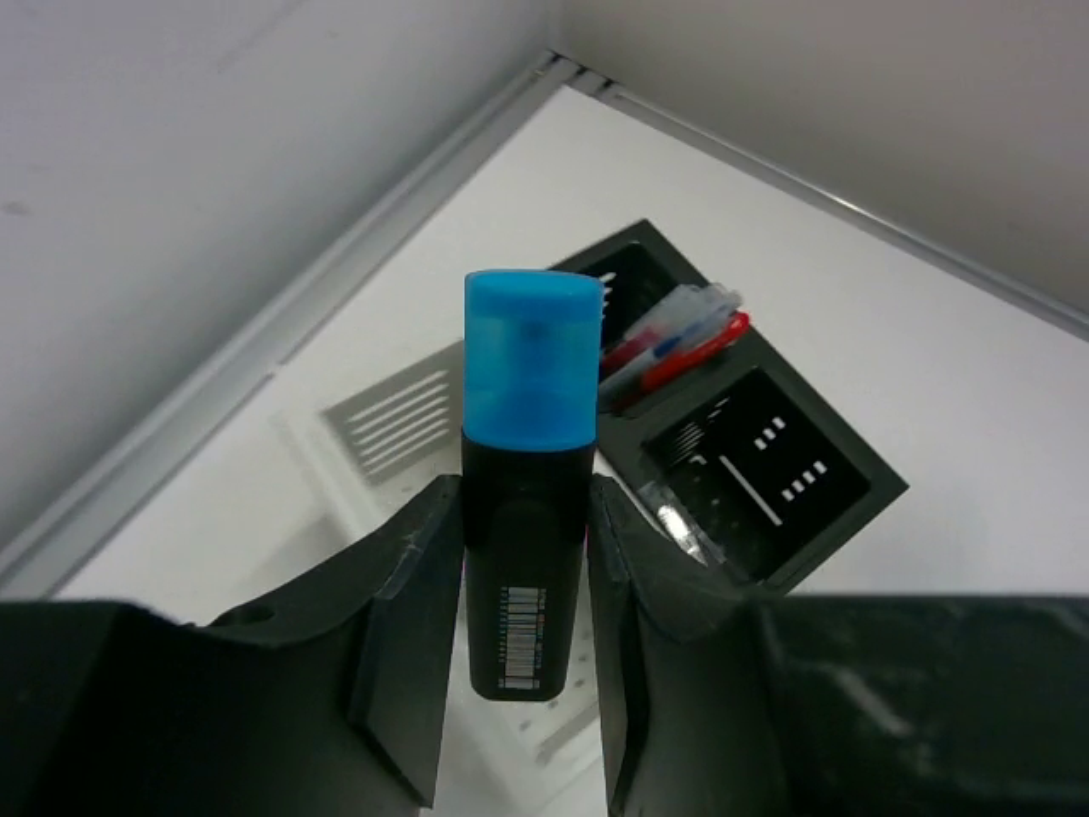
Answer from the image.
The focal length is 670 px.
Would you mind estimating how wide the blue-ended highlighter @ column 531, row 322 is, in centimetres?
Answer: approx. 2.6 cm
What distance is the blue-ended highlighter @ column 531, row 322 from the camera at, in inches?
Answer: approx. 4.8 in
